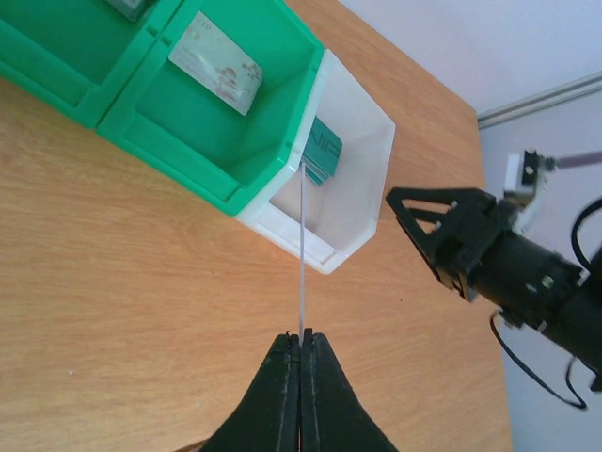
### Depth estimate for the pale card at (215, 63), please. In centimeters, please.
34.2 cm.

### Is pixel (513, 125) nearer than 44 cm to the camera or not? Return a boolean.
False

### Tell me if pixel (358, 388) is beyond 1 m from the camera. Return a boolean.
False

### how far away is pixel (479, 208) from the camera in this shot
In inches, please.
10.9 in.

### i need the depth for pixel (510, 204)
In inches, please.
10.4 in.

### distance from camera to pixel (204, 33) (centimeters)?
33.8 cm.

